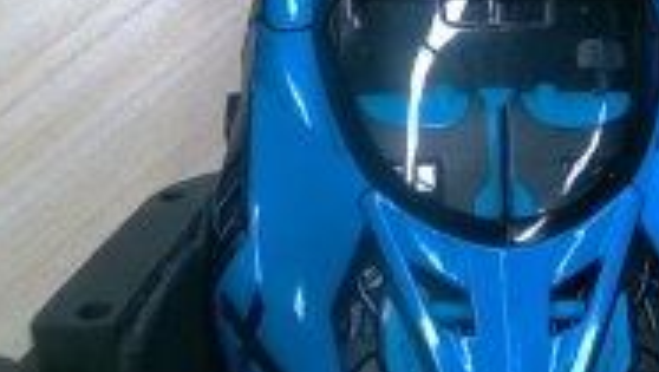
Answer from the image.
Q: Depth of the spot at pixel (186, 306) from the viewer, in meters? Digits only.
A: 0.075
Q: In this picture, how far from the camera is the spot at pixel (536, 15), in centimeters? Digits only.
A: 8.5
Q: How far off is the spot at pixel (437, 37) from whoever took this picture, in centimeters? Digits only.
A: 8.6
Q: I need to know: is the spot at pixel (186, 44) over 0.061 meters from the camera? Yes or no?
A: yes
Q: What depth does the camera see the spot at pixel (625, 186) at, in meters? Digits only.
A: 0.077
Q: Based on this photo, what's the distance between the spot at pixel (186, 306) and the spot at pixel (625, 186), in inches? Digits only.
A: 1.8
